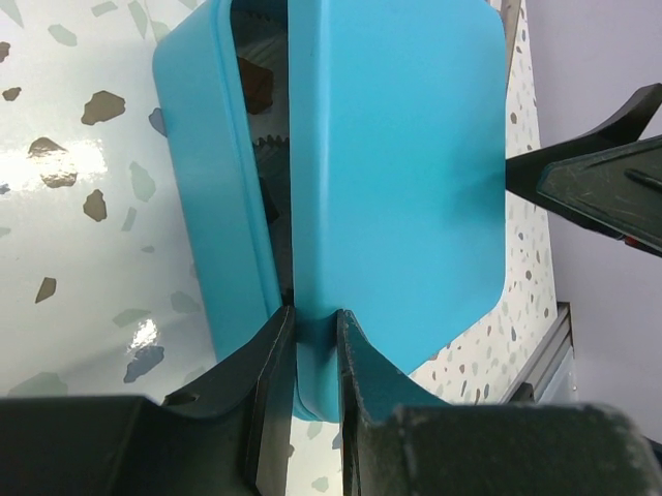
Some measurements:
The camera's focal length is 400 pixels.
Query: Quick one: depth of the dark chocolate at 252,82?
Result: 20.0 centimeters
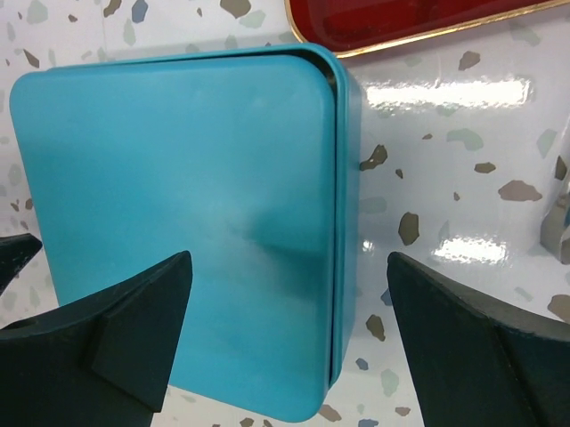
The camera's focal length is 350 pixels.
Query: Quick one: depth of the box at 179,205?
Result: 17.7 centimeters
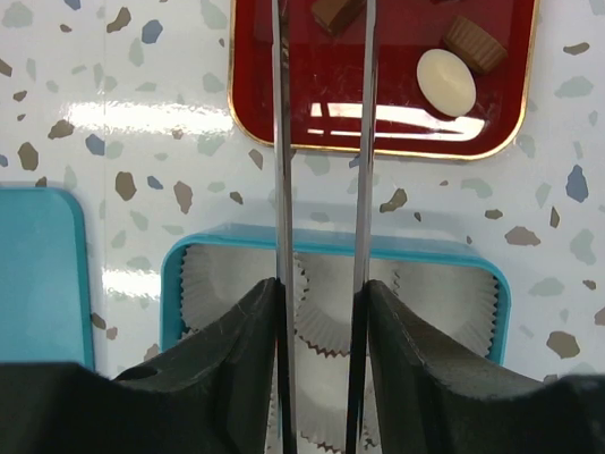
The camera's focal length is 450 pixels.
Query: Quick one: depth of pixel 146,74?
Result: 29.0 centimeters
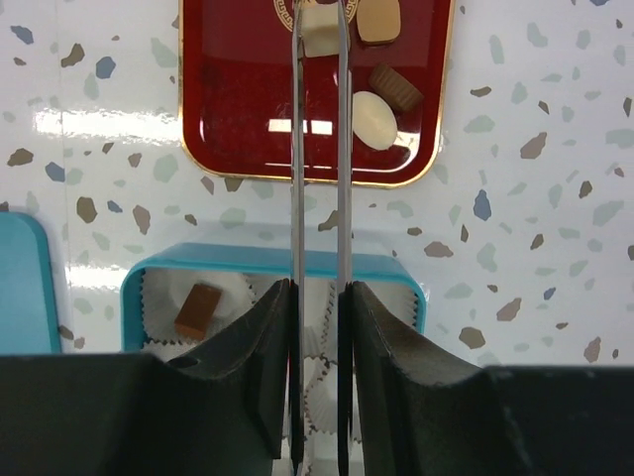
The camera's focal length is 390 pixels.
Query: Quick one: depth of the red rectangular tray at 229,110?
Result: 26.4 centimeters
